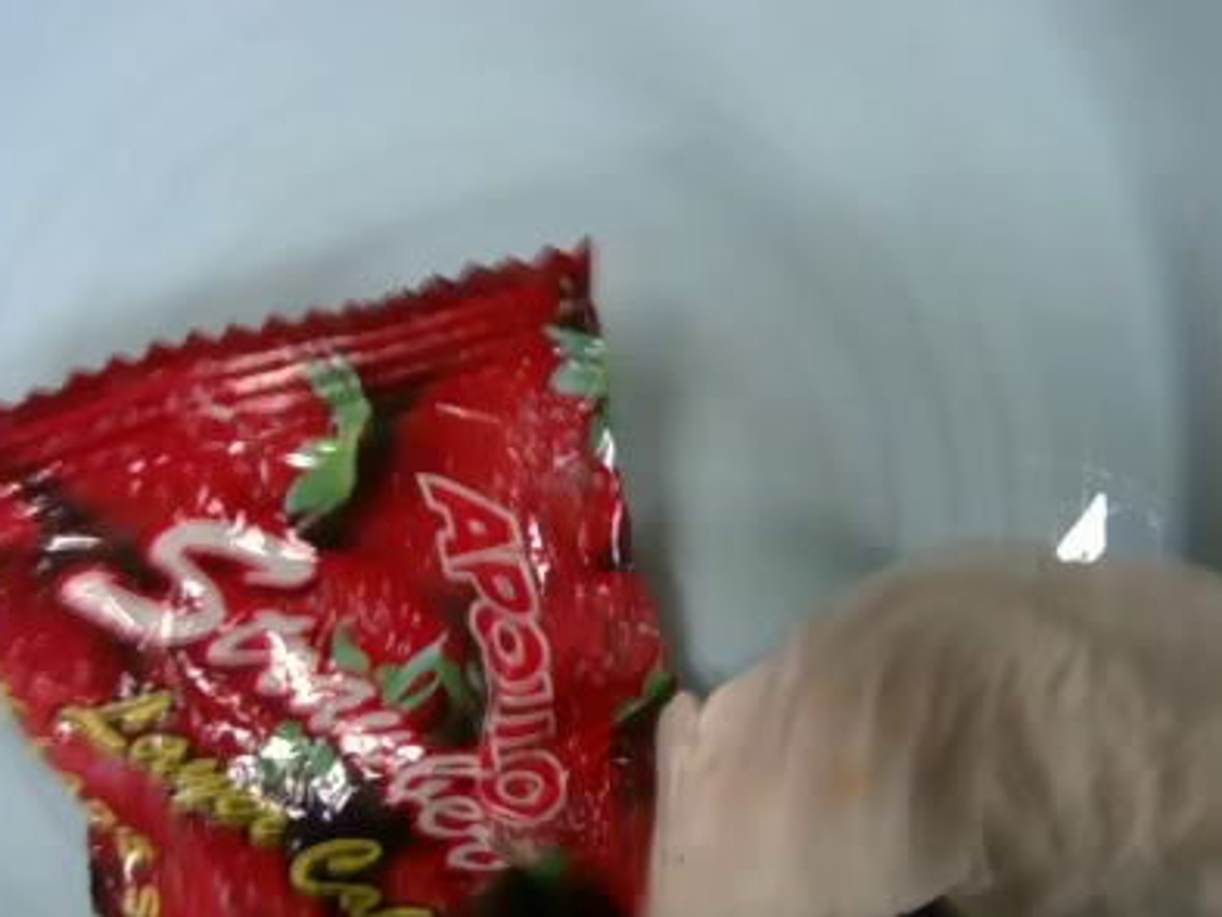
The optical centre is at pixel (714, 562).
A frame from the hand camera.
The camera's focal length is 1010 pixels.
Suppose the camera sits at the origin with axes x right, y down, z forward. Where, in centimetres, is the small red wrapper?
(-3.6, -0.1, 8.1)
